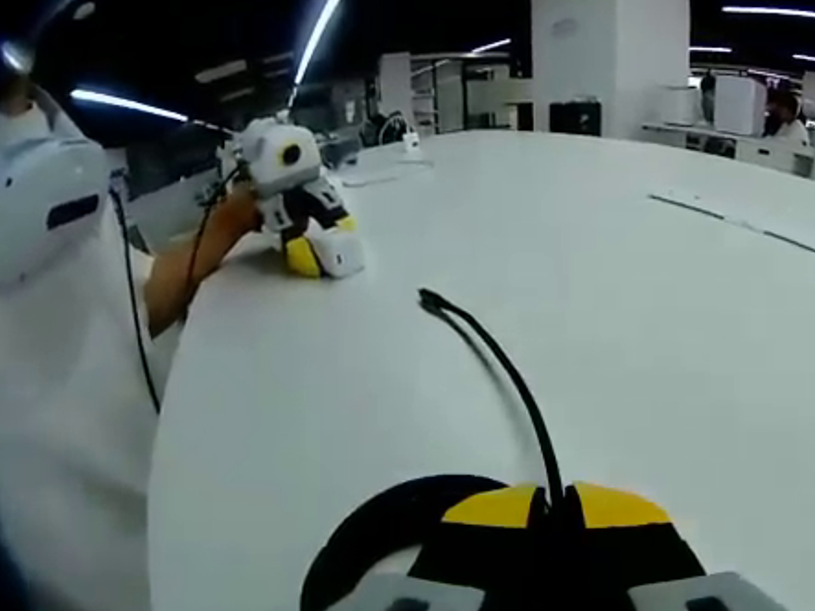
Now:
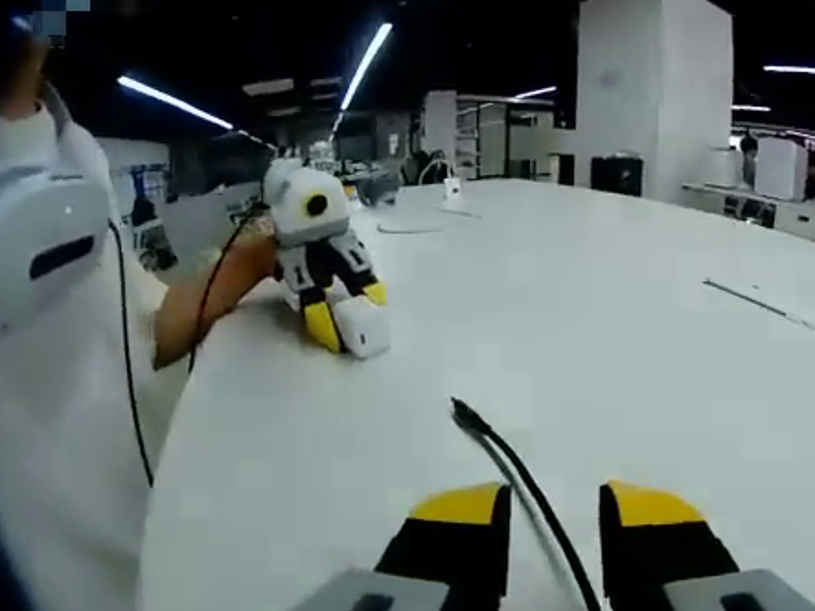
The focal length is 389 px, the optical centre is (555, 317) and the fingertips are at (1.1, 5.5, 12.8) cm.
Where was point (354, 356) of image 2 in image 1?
[332, 277]
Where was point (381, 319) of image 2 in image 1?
[355, 241]
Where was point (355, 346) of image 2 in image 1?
[333, 268]
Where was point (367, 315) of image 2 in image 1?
[341, 239]
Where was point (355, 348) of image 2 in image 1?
[333, 270]
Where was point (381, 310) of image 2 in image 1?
[354, 235]
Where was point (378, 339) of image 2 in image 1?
[353, 259]
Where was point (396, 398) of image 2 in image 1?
[374, 309]
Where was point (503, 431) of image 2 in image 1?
[463, 306]
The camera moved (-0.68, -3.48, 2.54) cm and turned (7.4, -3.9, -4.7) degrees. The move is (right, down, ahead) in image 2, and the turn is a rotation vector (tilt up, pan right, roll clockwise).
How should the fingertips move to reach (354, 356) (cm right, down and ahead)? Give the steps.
Match in image 1: (332, 277)
Lens distortion: too large to triangulate
Depth by eye ≈ 28.2 cm
Right of the camera ≈ -16.2 cm
Down from the camera ≈ 3.1 cm
From the fingertips = (right, down, depth) - fingertips = (-16.2, 3.1, 28.2) - (1.1, 5.5, 12.8) = (-17.3, -2.4, 15.4) cm
Between the fingers? no
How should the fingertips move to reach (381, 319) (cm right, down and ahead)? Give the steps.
Match in image 1: (355, 241)
Lens distortion: too large to triangulate
Depth by eye ≈ 29.7 cm
Right of the camera ≈ -14.2 cm
Down from the camera ≈ 0.1 cm
From the fingertips = (right, down, depth) - fingertips = (-14.2, 0.1, 29.7) - (1.1, 5.5, 12.8) = (-15.3, -5.4, 16.9) cm
Between the fingers? no
